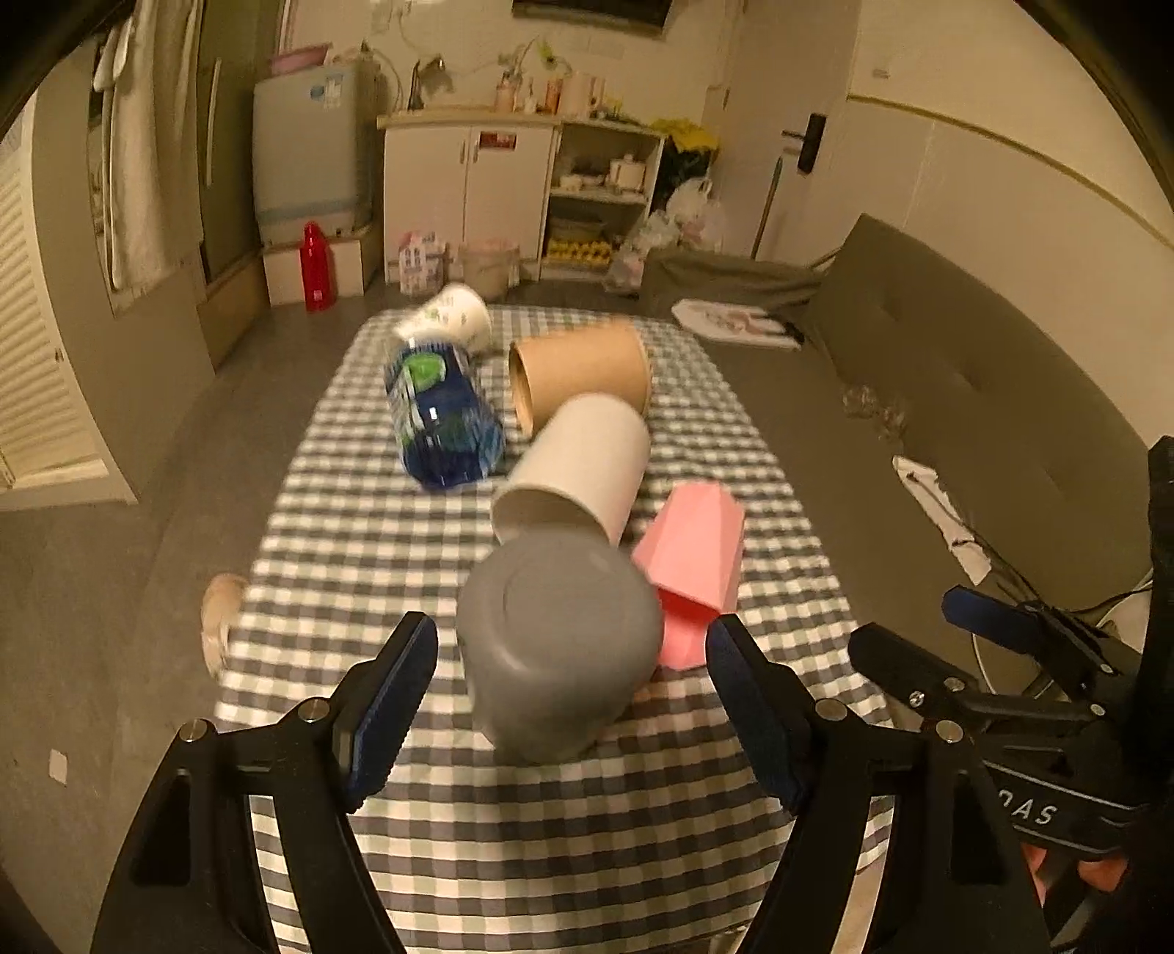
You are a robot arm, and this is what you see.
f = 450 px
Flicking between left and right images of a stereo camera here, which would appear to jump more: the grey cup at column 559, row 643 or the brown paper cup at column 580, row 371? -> the grey cup
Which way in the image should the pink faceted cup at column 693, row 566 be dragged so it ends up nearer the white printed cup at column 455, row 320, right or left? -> left
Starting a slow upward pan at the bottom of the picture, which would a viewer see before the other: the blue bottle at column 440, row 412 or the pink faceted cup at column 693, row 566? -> the pink faceted cup
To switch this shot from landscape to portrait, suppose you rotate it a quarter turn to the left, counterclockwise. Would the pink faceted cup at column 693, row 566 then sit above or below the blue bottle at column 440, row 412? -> above
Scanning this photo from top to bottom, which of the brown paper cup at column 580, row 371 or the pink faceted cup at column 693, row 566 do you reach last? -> the pink faceted cup
